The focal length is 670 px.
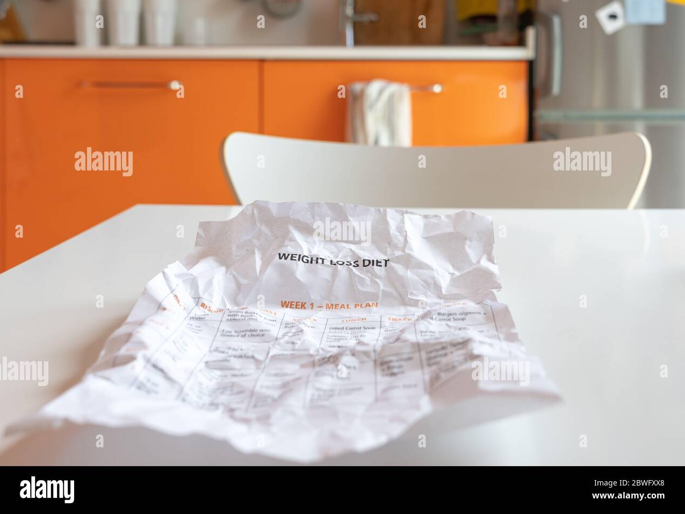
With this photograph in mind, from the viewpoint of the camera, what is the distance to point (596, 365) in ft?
1.04

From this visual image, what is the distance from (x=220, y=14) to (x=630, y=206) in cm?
204

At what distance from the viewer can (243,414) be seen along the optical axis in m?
0.25

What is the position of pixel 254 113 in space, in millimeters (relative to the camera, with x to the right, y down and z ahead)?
(-289, -471, 2207)

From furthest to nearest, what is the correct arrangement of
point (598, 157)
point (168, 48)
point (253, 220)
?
point (168, 48), point (598, 157), point (253, 220)

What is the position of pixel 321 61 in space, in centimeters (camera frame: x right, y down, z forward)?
(-7, -63, 219)

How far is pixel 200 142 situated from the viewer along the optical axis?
2.20 meters

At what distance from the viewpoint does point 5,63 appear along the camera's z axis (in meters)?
2.17

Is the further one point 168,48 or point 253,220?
point 168,48

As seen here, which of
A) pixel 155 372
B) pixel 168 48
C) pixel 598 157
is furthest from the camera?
pixel 168 48

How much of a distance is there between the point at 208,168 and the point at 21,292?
1.80 metres

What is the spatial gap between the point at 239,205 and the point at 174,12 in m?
1.72

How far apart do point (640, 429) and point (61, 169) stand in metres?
2.24

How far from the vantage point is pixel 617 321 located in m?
0.39

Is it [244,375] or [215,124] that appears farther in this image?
[215,124]

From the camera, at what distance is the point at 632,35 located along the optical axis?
2204 mm

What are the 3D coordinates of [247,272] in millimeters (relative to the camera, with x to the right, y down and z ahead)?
(-63, 10, 443)

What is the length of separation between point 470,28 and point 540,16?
0.32m

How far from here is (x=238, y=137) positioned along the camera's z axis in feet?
3.60

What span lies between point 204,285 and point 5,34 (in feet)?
8.30

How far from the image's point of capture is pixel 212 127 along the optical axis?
2199mm

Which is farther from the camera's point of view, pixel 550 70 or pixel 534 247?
pixel 550 70

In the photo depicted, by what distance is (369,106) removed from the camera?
2.11 meters
